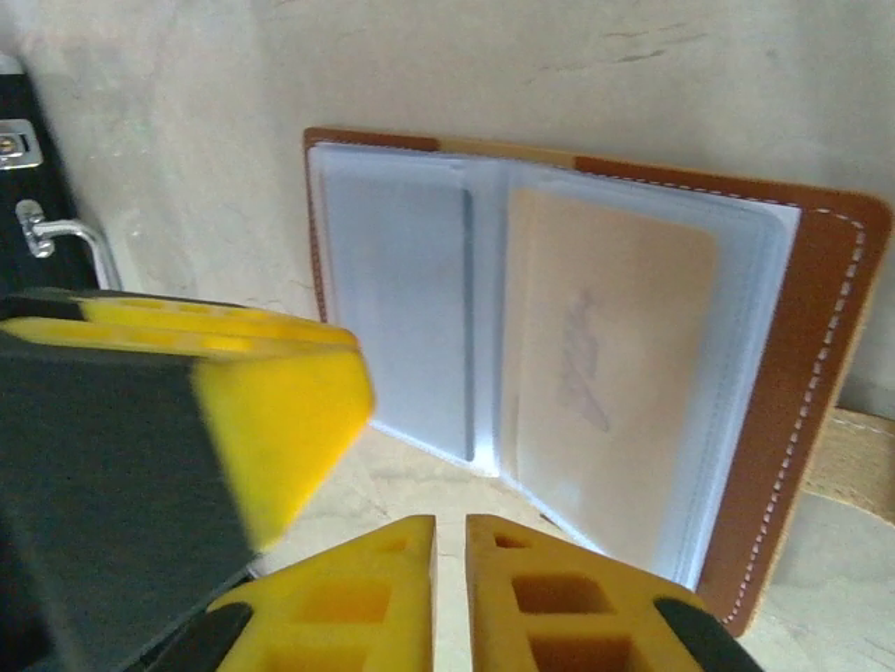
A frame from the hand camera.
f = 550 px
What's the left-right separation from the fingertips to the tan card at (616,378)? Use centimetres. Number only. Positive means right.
4.3

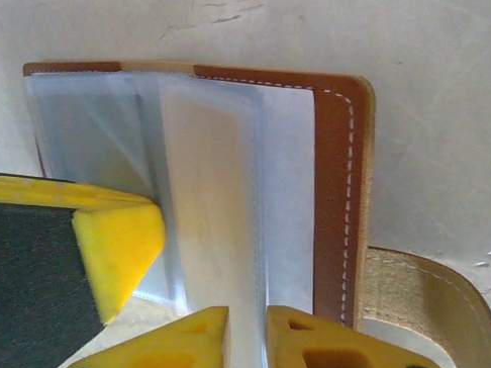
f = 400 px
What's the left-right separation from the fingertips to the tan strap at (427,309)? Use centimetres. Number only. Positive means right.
5.3

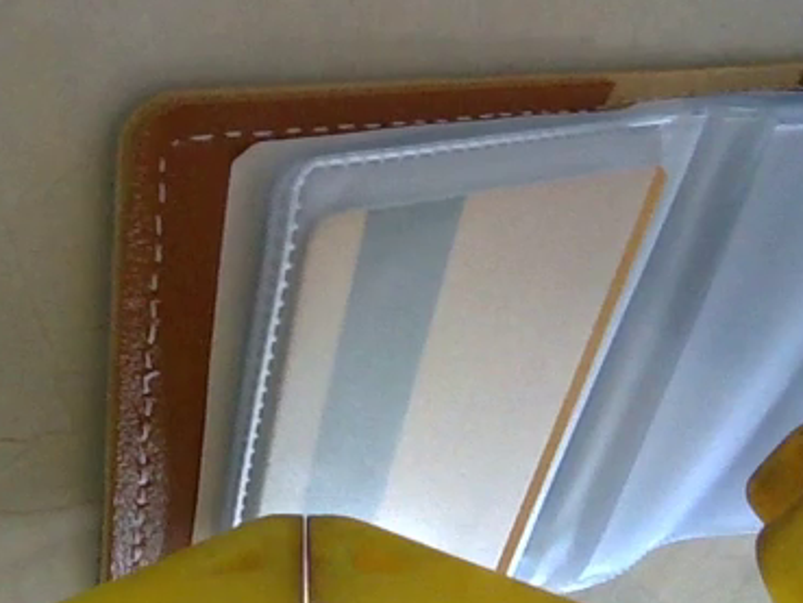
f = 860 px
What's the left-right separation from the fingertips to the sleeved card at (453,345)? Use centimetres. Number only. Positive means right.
1.8

